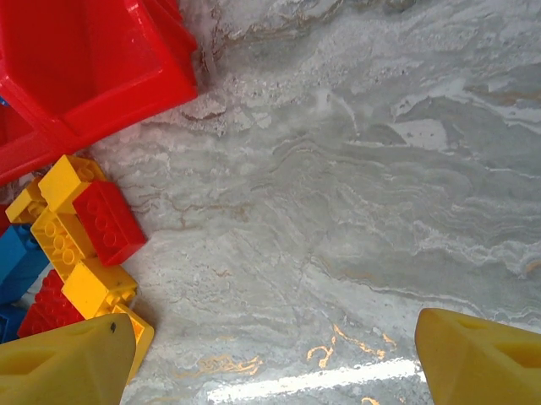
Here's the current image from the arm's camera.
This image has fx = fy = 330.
For someone standing behind the camera and looking the same way, is the yellow brick seen at (72, 173) to their right or left? -> Left.
Moving your eyes upward from the bottom of the picture, which do you hit first: the blue brick seen at (23, 259) or the yellow brick seen at (72, 173)? -> The blue brick.
Which side should I shove the blue brick seen at (23, 259) from, left or right, so it slides out of the frame across the closer side edge? -> Right.
If the yellow brick seen at (72, 173) slid a bit rightward in the camera's view, would the room between it and the gripper become smaller or larger? -> Smaller.
